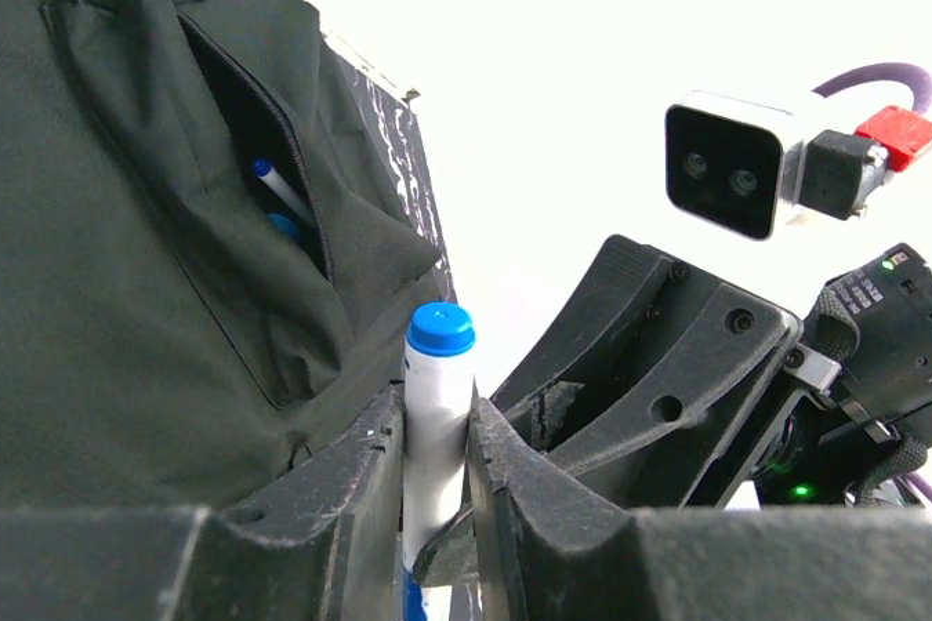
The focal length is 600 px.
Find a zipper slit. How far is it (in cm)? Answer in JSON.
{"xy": [220, 51], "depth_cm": 27.8}
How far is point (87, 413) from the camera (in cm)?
25.2
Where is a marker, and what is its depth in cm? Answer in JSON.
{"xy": [265, 171], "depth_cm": 30.3}
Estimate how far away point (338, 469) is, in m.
0.094
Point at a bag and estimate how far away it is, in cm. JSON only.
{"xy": [123, 348], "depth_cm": 27.0}
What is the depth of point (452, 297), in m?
0.807
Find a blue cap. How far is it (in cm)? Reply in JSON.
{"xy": [439, 334], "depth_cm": 12.3}
